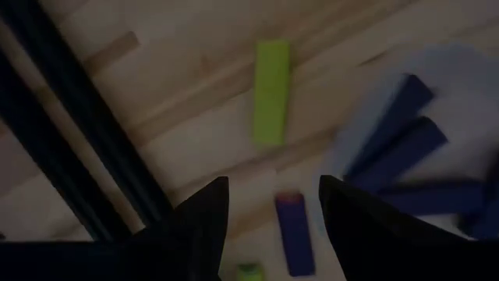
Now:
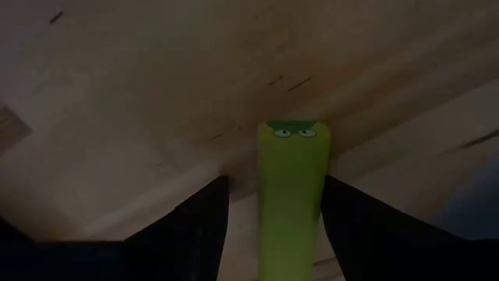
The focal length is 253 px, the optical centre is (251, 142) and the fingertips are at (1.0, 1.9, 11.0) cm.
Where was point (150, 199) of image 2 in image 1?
[193, 89]
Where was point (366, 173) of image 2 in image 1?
[310, 79]
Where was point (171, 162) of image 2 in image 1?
[207, 65]
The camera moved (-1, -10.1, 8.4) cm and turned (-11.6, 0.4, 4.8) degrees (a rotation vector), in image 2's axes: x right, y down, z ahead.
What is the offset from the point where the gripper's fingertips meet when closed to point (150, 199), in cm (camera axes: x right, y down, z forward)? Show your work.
In image 1: (193, 89)
Lens distortion: small
With the camera's turn undone = (193, 89) rotated by (11.6, -0.4, -4.8) degrees = (181, 38)
Shift in y = 38 - 199 = -161 px
Pixels from centre = 38 - 142 = -104 px
Depth = (focal length * move down - pixels from centre * move ahead) / shift = (253 * (-10.1) - (-104) * 8.4) / (-161) = (-2555.3 - (-873.6)) / (-161) = -1681.7 / (-161) = 10.4 cm
Right of the camera = (x - centre x) * depth / focal length = (150 - 251) * 10.4 / 253 = -4.2 cm
Down from the camera = (y - centre y) * depth / focal length = (199 - 142) * 10.4 / 253 = 2.3 cm
Offset = (right, down, depth) - fingertips = (-4.2, 2.3, 10.4) - (1.0, 1.9, 11.0) = (-5.2, 0.4, -0.6) cm
Between the fingers? no
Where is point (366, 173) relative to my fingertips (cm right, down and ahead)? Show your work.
In image 1: (310, 79)
Lens distortion: small
With the camera's turn undone = (310, 79) rotated by (11.6, -0.4, -4.8) degrees = (305, 16)
Shift in y = 16 - 173 = -157 px
Pixels from centre = 16 - 142 = -126 px
Depth = (focal length * move down - pixels from centre * move ahead) / shift = (253 * (-10.1) - (-126) * 8.4) / (-157) = (-2555.3 - (-1058.4)) / (-157) = -1496.9 / (-157) = 9.5 cm
Right of the camera = (x - centre x) * depth / focal length = (366 - 251) * 9.5 / 253 = 4.3 cm
Down from the camera = (y - centre y) * depth / focal length = (173 - 142) * 9.5 / 253 = 1.2 cm
Offset = (right, down, depth) - fingertips = (4.3, 1.2, 9.5) - (1.0, 1.9, 11.0) = (3.3, -0.7, -1.5) cm
Between the fingers? maybe
